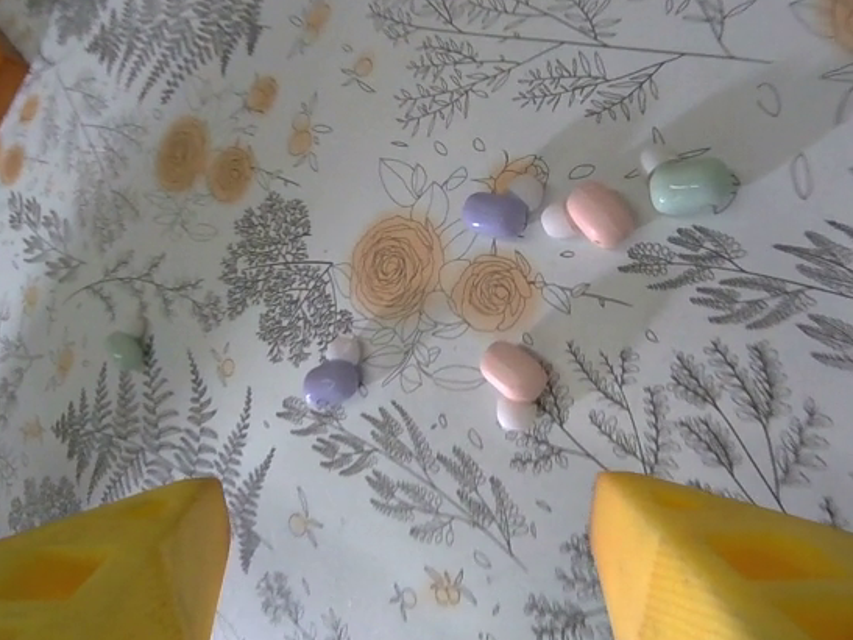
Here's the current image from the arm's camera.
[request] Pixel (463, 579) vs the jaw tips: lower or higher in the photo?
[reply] Lower.
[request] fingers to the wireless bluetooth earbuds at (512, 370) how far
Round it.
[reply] Around 4 in.
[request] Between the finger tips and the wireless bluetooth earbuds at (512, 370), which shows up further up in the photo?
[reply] The wireless bluetooth earbuds at (512, 370).
